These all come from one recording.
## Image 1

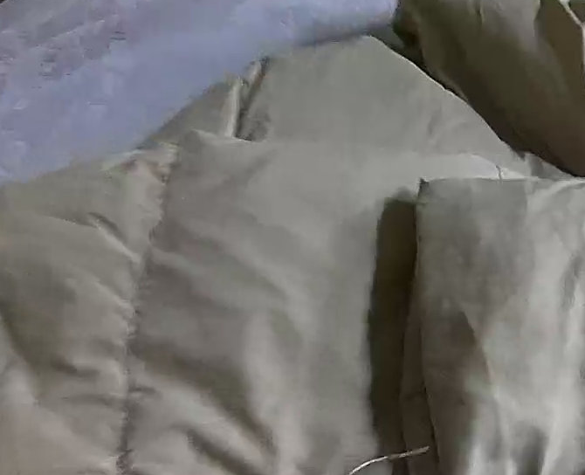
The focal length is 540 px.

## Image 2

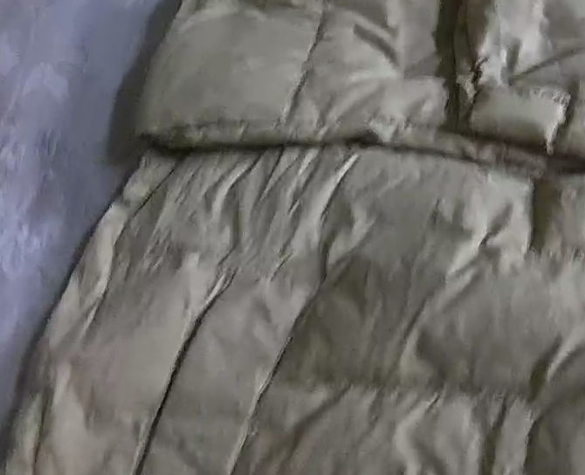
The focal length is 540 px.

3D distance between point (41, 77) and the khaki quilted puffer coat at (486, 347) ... 13.1 inches
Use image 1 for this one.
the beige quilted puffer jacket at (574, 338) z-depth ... 4.5 inches
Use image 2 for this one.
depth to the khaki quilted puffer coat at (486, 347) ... 7.0 inches
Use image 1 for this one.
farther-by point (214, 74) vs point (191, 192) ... 4.5 inches
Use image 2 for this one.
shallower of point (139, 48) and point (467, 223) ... point (467, 223)
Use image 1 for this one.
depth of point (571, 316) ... 4.6 inches
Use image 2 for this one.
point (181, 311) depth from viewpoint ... 8.7 inches
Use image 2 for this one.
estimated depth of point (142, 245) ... 9.7 inches
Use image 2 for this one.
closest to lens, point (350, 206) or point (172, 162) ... point (350, 206)
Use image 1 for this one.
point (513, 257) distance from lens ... 4.9 inches
